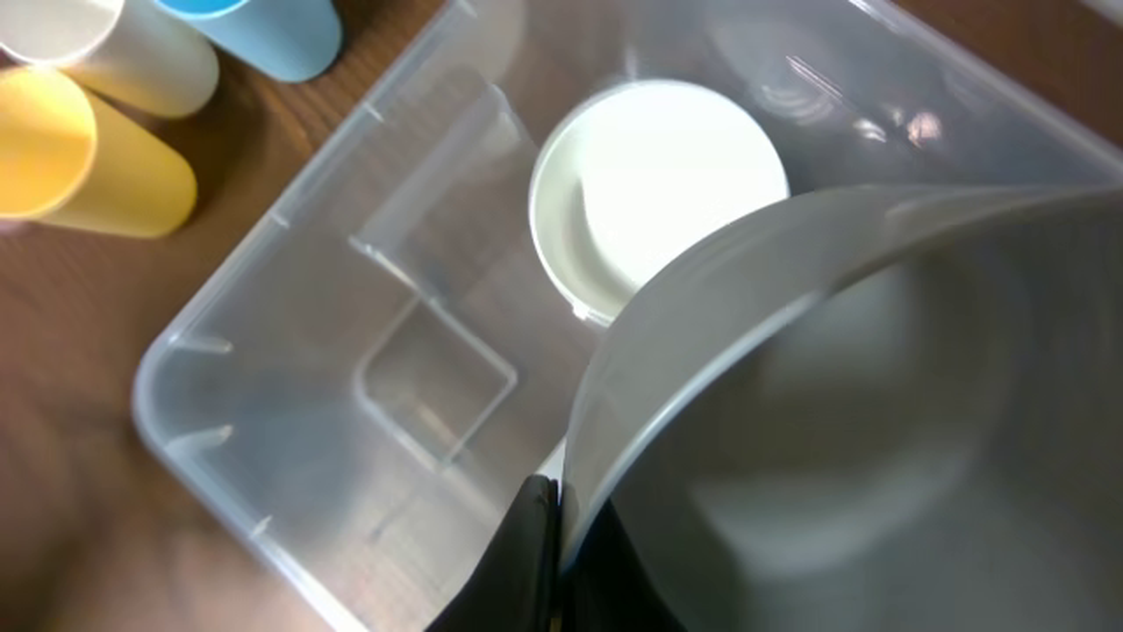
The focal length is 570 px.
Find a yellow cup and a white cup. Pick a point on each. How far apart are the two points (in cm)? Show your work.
Yellow cup: at (95, 178), depth ≈ 26.9 cm
White cup: at (118, 44), depth ≈ 27.9 cm
Difference in the image plane ≈ 6.8 cm
Depth difference = 27.9 - 26.9 = 1.0 cm
Distance = √(difference in the image plane² + depth difference²) = √(6.8² + 1.0²) = 6.9 cm
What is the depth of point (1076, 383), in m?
0.116
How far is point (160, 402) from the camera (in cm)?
19.6
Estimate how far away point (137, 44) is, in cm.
28.7
